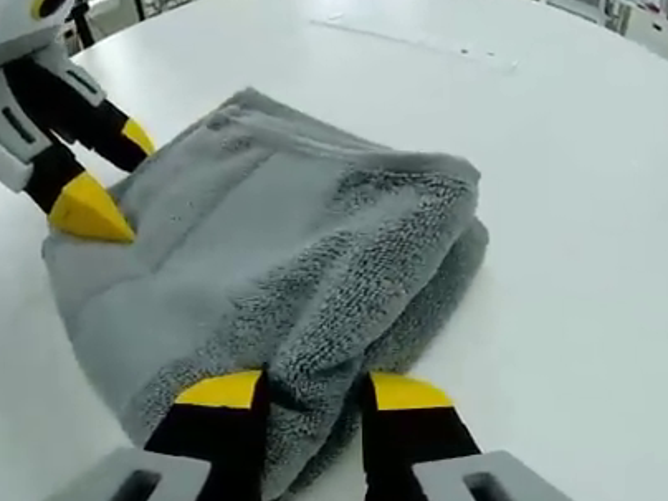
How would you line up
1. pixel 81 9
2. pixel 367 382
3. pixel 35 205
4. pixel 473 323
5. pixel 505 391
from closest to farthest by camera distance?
pixel 367 382
pixel 505 391
pixel 473 323
pixel 35 205
pixel 81 9

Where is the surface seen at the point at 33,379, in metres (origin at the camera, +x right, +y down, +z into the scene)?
(-0.159, 0.076, 0.128)

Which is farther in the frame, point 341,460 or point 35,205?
point 35,205

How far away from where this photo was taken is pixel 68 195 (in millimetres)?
132

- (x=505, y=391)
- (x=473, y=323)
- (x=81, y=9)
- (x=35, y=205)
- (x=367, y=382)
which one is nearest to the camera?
(x=367, y=382)

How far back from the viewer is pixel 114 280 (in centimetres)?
14.2

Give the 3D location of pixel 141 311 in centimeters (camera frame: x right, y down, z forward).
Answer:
(-7.9, 2.7, 12.8)

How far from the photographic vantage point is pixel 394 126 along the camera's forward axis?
243 millimetres

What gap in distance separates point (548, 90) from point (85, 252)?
0.416 metres

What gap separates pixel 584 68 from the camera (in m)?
0.337

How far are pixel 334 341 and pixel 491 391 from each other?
3.11 inches

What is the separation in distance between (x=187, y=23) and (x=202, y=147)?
50.2 cm

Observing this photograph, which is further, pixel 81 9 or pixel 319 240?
pixel 81 9

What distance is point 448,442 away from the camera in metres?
0.072

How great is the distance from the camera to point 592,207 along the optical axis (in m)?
0.188

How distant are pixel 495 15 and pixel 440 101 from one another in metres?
0.398

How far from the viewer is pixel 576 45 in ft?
1.314

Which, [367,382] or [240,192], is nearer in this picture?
[367,382]

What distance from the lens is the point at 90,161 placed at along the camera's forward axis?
0.792ft

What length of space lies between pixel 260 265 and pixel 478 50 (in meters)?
0.385

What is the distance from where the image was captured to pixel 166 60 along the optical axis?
37.1cm

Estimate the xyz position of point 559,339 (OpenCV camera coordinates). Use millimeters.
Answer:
(109, 45, 140)

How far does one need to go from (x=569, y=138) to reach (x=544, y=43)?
0.282m
